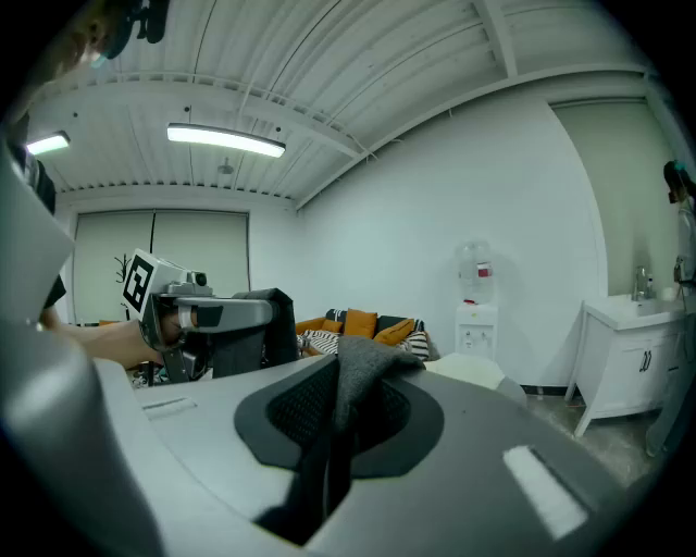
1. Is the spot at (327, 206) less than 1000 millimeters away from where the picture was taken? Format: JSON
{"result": false}
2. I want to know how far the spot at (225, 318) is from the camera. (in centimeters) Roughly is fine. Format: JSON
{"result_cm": 14}
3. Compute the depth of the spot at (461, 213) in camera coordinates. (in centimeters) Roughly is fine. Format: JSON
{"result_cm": 125}
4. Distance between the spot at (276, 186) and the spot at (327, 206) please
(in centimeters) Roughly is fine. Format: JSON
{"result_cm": 107}
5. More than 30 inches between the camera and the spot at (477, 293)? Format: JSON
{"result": true}
